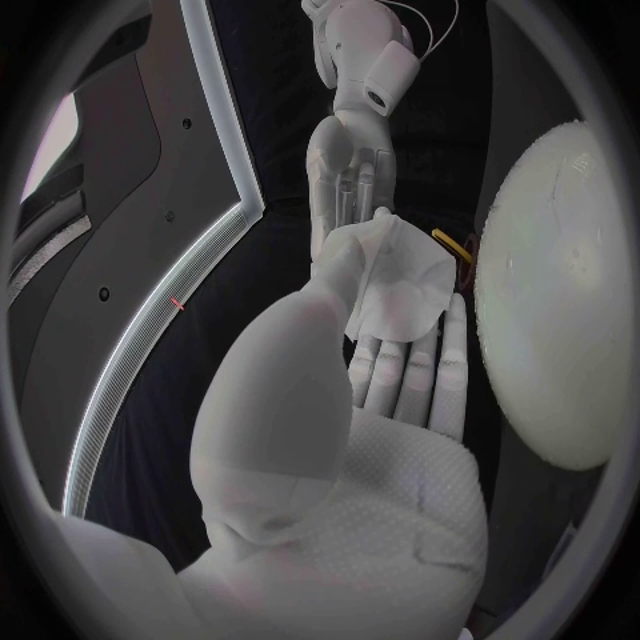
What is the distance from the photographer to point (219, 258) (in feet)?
3.855

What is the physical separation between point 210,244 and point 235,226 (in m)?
0.226

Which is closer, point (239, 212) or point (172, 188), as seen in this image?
point (172, 188)

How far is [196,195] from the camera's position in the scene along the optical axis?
90.9 centimetres

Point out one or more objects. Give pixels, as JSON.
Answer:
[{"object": "mask", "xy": [394, 286]}, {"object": "balloon", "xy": [560, 295]}]

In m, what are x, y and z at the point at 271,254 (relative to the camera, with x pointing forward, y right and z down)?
(1.037, -0.304, -0.321)

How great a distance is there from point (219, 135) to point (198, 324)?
100.9cm

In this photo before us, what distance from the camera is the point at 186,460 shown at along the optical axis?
53.6cm

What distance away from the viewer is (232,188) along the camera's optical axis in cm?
109.6

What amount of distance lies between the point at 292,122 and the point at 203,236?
0.834 metres

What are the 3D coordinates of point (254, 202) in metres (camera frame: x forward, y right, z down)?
(1.247, -0.532, -0.745)

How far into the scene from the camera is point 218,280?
41.73 inches

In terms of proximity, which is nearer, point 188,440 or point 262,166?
point 188,440

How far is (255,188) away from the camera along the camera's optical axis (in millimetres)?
1205

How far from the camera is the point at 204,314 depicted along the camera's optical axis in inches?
36.66

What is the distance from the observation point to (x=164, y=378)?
30.37 inches

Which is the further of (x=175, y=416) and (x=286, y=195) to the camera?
(x=286, y=195)

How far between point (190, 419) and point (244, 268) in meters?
0.738
